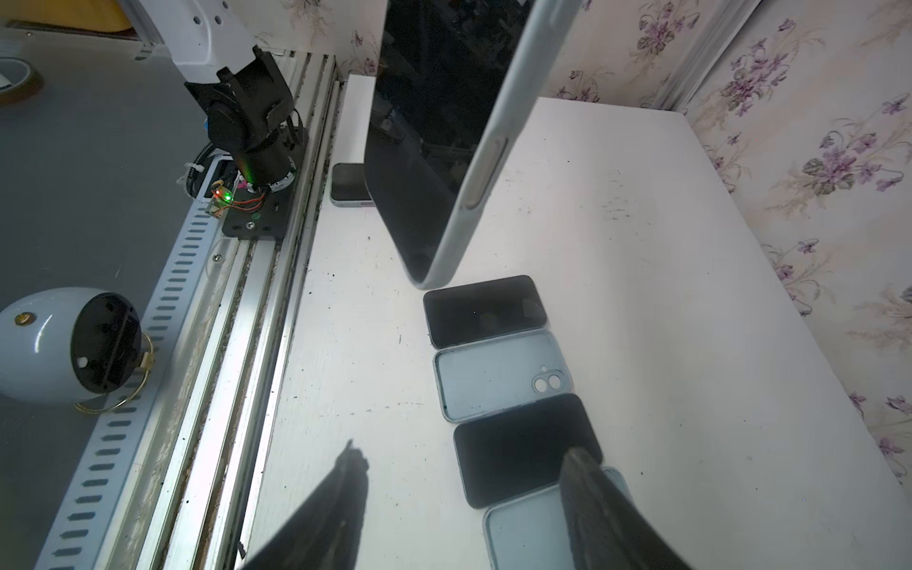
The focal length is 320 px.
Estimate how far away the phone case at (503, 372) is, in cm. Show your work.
Physical size ≈ 15.2 cm
Endpoints: (438, 388), (563, 358)
Size in pixels = √((563 - 438)² + (388 - 358)²) = 129 px
Distance = focal length × physical size / size in pixels = 320 × 15.2 / 129 = 37.7 cm
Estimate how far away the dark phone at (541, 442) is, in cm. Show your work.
Physical size ≈ 14.6 cm
Endpoints: (460, 469), (591, 426)
Size in pixels = √((591 - 460)² + (469 - 426)²) = 138 px
Distance = focal length × physical size / size in pixels = 320 × 14.6 / 138 = 33.9 cm
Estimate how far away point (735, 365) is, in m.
0.418
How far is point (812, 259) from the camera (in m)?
0.490
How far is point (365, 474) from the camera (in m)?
0.303
